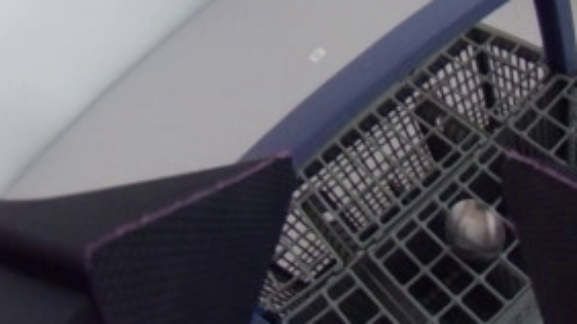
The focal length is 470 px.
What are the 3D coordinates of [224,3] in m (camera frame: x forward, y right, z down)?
(0.671, -0.102, -0.233)

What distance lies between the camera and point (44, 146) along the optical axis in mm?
689

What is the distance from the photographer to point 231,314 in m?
0.083

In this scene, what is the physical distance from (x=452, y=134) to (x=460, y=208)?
0.218 ft

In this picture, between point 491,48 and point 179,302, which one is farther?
point 491,48

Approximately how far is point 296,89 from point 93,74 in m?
0.363

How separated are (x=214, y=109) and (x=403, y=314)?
0.382 meters

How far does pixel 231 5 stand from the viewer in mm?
661

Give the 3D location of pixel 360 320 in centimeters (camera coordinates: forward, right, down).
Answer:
(22.0, 3.1, 8.0)

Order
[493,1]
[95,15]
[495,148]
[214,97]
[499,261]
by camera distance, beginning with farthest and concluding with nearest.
[95,15] → [214,97] → [495,148] → [499,261] → [493,1]

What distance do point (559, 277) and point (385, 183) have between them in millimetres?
184

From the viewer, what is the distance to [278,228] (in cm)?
10.0

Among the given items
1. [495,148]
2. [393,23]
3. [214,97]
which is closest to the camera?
[495,148]

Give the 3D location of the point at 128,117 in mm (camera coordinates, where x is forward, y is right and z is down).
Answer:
(616, -222, -50)

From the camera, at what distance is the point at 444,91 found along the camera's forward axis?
0.269 metres

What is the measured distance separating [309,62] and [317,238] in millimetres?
302

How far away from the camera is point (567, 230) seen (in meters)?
0.068

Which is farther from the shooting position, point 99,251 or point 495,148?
point 495,148

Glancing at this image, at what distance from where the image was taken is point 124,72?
697mm

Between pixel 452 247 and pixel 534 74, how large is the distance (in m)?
0.115

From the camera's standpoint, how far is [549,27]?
0.645 feet

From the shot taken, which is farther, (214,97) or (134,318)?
(214,97)

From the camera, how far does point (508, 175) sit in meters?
0.098
